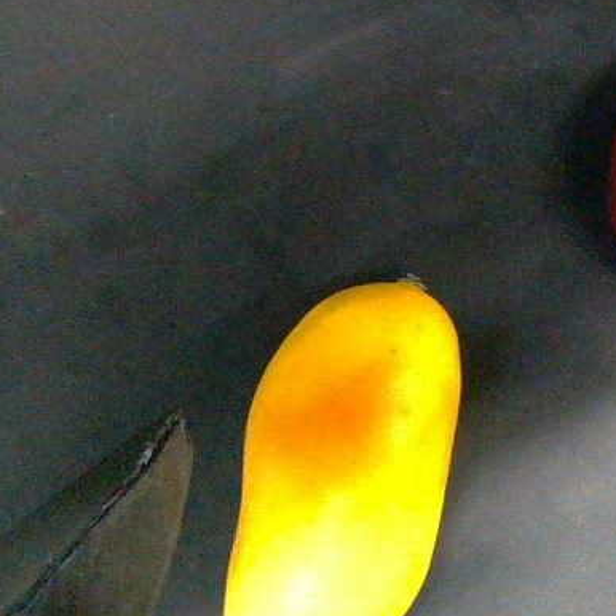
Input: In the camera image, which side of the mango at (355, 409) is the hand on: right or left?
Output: right
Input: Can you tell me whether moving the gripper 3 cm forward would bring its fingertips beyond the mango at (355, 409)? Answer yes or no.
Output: no
